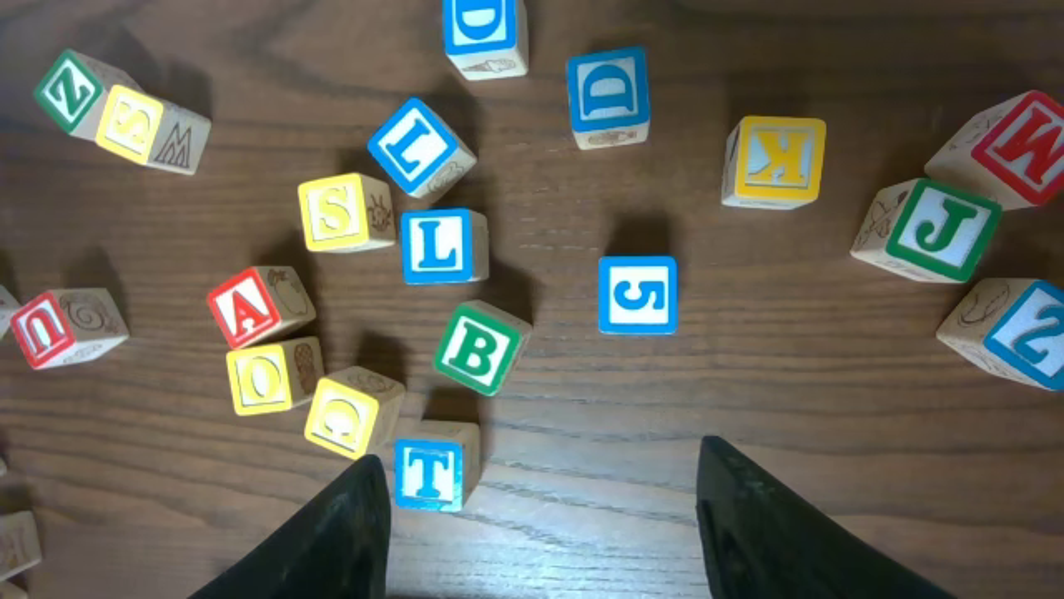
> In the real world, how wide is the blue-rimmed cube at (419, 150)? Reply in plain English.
About 1.4 inches.
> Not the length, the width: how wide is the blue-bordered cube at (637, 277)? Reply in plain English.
Around 1.2 inches across.
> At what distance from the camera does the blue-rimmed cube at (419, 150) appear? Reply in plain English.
It's 8.8 inches away.
